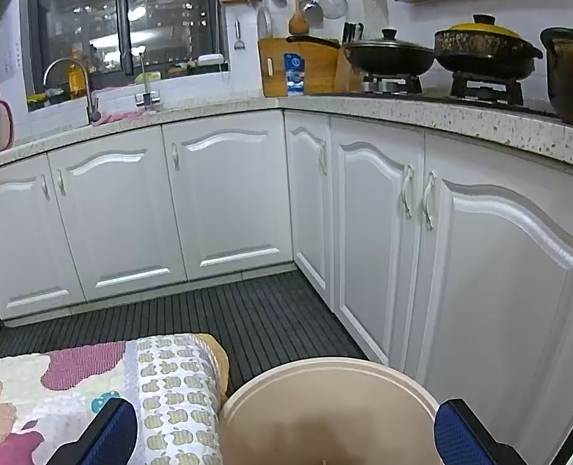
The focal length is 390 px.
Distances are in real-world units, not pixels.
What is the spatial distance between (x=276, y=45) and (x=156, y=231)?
0.950m

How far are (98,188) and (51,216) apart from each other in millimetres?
229

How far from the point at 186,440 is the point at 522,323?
473mm

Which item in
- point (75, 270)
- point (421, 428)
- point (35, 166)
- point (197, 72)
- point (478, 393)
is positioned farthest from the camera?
point (197, 72)

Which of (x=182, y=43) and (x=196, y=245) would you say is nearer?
(x=196, y=245)

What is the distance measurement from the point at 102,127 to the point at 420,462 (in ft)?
4.614

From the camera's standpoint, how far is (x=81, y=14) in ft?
5.488

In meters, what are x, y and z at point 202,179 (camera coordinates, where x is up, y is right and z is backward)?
(0.210, -0.322, -1.475)

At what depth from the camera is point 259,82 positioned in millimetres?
1928

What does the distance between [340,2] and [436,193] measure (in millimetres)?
1413

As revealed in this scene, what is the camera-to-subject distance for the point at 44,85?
1.673m

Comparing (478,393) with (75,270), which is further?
(75,270)

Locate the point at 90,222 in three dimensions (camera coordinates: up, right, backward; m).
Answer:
(0.063, -0.765, -1.392)

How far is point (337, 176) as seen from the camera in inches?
42.73

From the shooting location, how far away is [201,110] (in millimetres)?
1384

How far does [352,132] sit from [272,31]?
3.250 ft

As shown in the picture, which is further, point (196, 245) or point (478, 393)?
point (196, 245)

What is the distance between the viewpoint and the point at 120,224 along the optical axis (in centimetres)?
143.1

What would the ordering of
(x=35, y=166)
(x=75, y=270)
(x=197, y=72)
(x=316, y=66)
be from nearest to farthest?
(x=35, y=166), (x=75, y=270), (x=316, y=66), (x=197, y=72)

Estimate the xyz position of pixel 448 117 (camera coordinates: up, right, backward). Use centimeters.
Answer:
(18.4, 24.6, -54.3)

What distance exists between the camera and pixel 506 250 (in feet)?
1.641

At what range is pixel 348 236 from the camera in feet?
3.557

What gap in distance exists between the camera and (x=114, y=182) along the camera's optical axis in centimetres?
137.3
